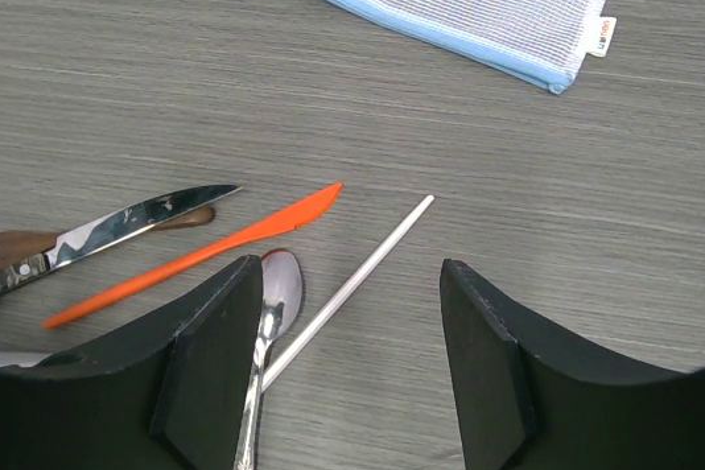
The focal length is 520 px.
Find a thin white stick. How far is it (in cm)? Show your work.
Location: (396, 236)
Endpoints: (263, 382), (432, 197)
Size in the image = sqrt((432 - 263)^2 + (382 - 197)^2) = 251 px
Actual size: about 13.9 cm
Distance = focal length * actual size / size in the image = 520 * 13.9 / 251 = 28.8 cm
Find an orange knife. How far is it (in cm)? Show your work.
Location: (308, 210)
Endpoints: (57, 326), (337, 196)
Size in the image = sqrt((337 - 57)^2 + (326 - 196)^2) = 309 px
Actual size: about 17.6 cm
Distance = focal length * actual size / size in the image = 520 * 17.6 / 309 = 29.6 cm
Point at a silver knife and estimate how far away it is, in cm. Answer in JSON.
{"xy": [120, 225], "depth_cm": 29.6}
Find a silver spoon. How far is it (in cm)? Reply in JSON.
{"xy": [281, 269], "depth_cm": 29.3}
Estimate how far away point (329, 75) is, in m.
0.32
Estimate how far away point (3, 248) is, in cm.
30.5
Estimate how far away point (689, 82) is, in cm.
30.3
